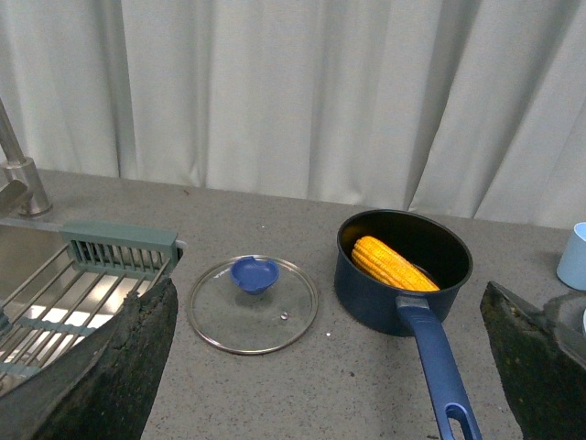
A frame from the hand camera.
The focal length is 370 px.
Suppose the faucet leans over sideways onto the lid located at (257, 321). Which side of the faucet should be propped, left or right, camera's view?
right

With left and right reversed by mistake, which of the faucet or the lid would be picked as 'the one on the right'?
the faucet

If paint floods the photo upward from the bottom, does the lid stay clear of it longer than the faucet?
no

